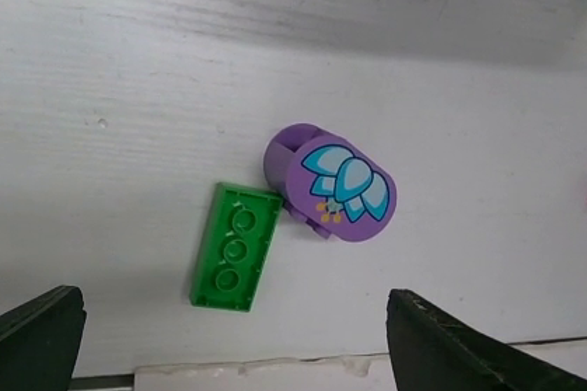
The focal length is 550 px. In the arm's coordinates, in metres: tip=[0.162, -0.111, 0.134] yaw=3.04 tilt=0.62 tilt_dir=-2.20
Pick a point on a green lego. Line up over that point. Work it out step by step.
Green lego: at (241, 222)
Going straight down, the gripper lands at: (152, 183)
Gap right in the picture ≈ 0.041 m
Gap up in the picture ≈ -0.022 m
Picture right, in the arm's axes = (cos(yaw), sin(yaw)) = (cos(3.04), sin(3.04)) = (-0.995, 0.101)
Picture up, in the arm's axes = (-sin(yaw), cos(yaw)) = (-0.101, -0.995)
Move = gap right × picture right + gap up × picture up = 0.041 × (-0.995, 0.101) + (-0.022) × (-0.101, -0.995) = (-0.039, 0.026) m
Target = tip + move = (0.162, -0.111) + (-0.039, 0.026) = (0.123, -0.085) m
Distance to move = √((-0.039)² + 0.026²) = 0.047 m
Lined up to begin with (within 0.02 m)? 0.047 ≥ 0.02, so no
